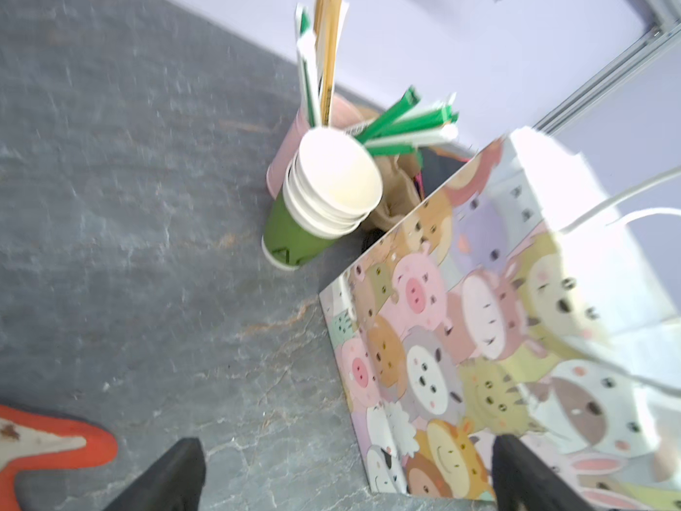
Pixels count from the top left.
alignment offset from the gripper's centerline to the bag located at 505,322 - 10.3cm to the right, then 3.0cm down.
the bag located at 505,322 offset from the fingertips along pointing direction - 10.5cm.
